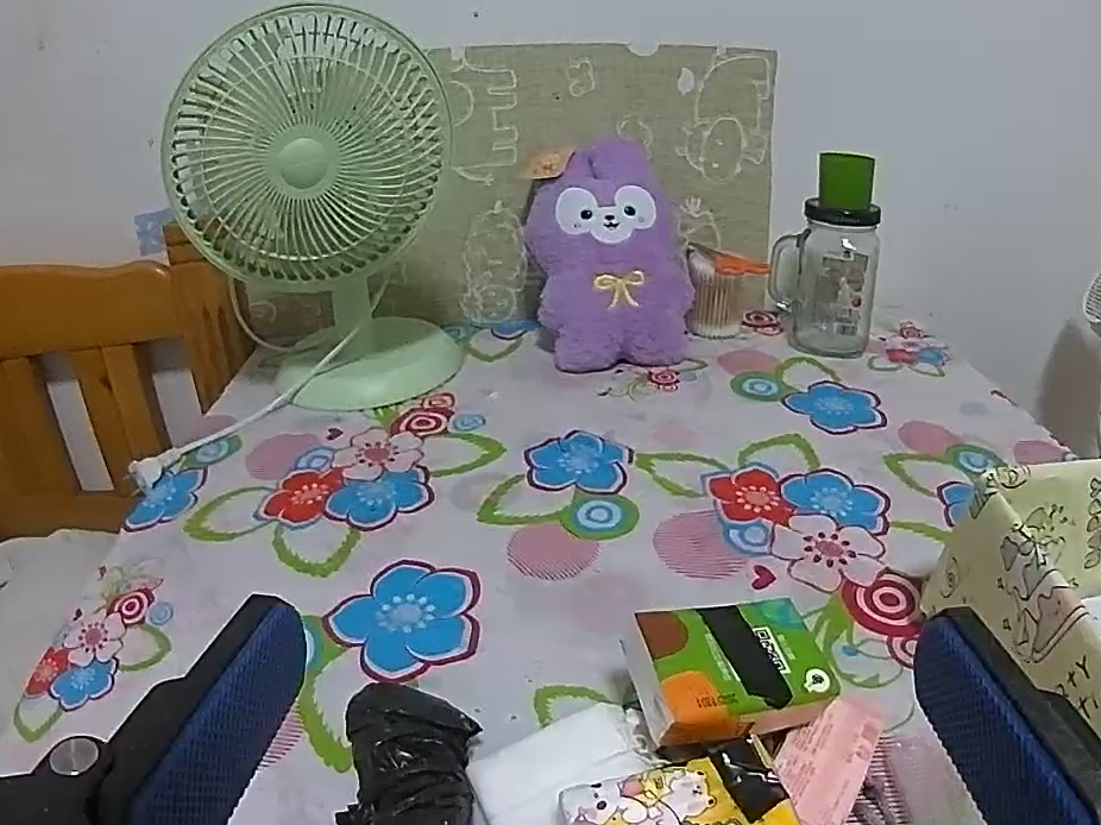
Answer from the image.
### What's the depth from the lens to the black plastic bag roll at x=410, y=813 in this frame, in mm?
225 mm

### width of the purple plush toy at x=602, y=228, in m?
0.123 m

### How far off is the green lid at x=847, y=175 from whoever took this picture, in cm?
60.7 cm

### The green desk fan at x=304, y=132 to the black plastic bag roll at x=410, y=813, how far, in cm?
41.5 cm

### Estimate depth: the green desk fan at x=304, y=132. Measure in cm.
44.3 cm

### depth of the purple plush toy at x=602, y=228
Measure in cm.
63.2 cm

